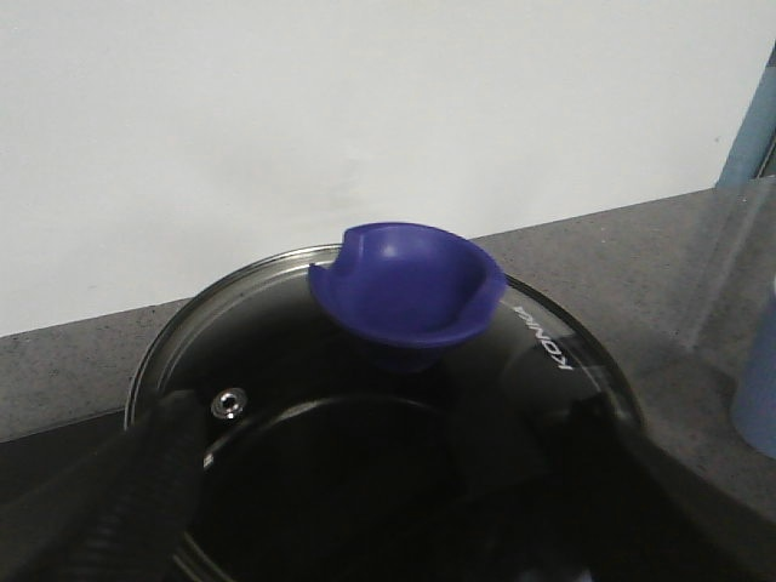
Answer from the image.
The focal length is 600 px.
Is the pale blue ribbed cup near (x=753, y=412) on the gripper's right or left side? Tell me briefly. Right!
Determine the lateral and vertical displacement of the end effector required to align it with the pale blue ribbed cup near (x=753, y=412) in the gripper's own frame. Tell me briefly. Shift 0.241 m right and 0.155 m down.
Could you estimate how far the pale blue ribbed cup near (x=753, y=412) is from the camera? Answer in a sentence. The pale blue ribbed cup near (x=753, y=412) sits about 0.393 m away.
